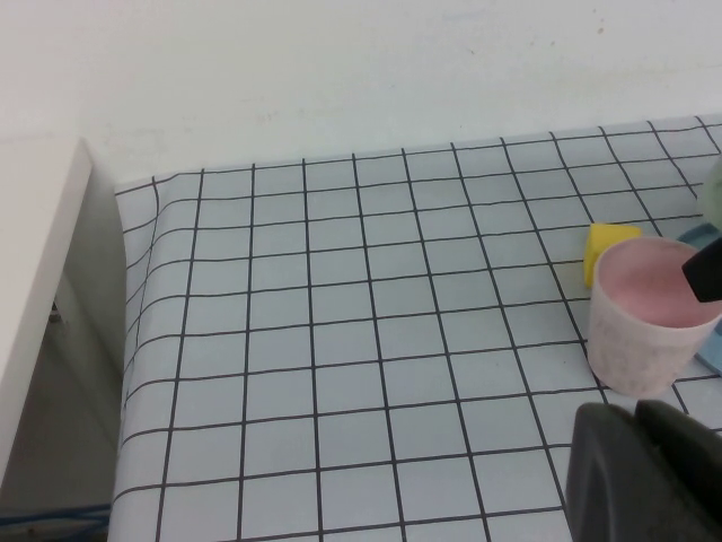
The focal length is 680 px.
The spot at pixel (x=174, y=60) closer than 28 centimetres to the lens?
=> no
Range to the spot at pixel (x=63, y=407)?
=> 98.5 centimetres
Camera-to-spot at pixel (x=116, y=116) range?
=> 68.8 centimetres
Hey, which is nearer the camera, the spot at pixel (x=216, y=246) or the spot at pixel (x=670, y=444)?
=> the spot at pixel (x=670, y=444)
Camera-to-spot at pixel (x=560, y=185) range?
=> 68.2 centimetres
Say the depth of the spot at pixel (x=608, y=228).
=> 56.9 centimetres
Q: distance between the spot at pixel (x=670, y=444) and the spot at pixel (x=174, y=60)?
=> 64.0 centimetres
